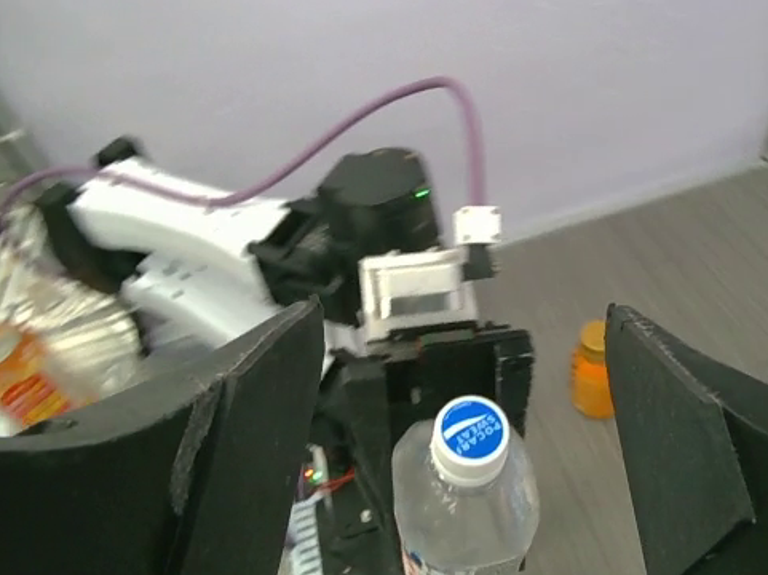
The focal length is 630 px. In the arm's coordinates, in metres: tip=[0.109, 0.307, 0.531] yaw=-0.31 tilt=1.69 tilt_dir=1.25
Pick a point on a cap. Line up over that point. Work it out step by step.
Cap: at (471, 424)
Spot straight below the gripper: (512, 571)
Error right in the image ≈ -0.009 m
Error up in the image ≈ 0.029 m
Image right, in the arm's axes = (cos(yaw), sin(yaw)) = (cos(-0.31), sin(-0.31)) = (0.952, -0.305)
Image up, in the arm's axes = (-sin(yaw), cos(yaw)) = (0.305, 0.952)
Move = error right × image right + error up × image up = -0.009 × (0.952, -0.305) + 0.029 × (0.305, 0.952) = (0.000, 0.030) m
Goal = tip + move = (0.109, 0.307) + (0.000, 0.030) = (0.109, 0.337) m
Length of the move = √(0.000² + 0.030²) = 0.030 m
Lined up already (within 0.02 m)? 0.030 ≥ 0.02, so no
